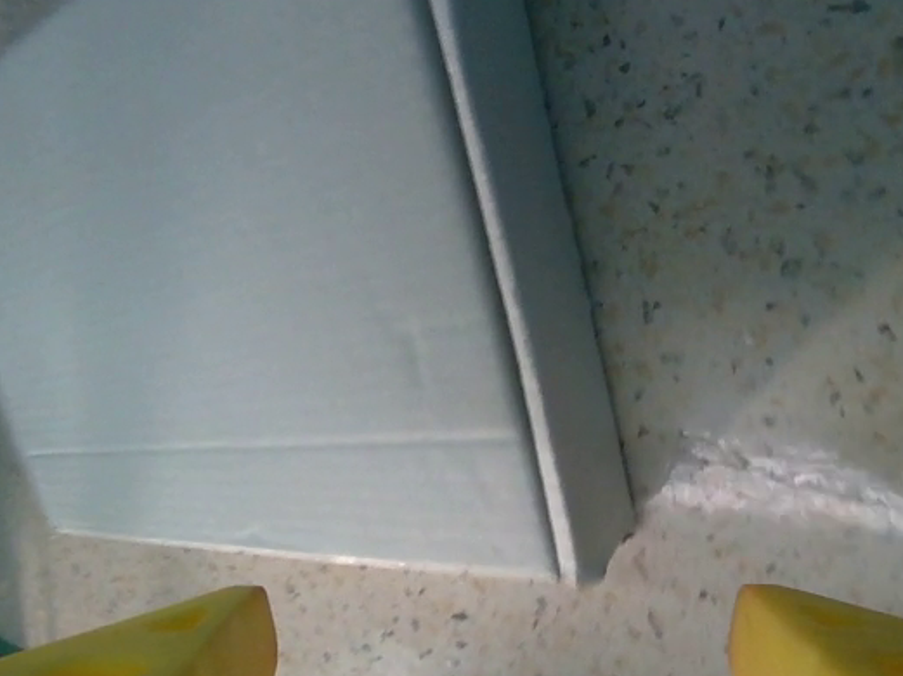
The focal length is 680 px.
On the horizontal axis of the image, the box near x=255, y=236 is positioned relative to the gripper on the left.
Gripper direction (vertical, image) to get away from the box near x=255, y=236: down.
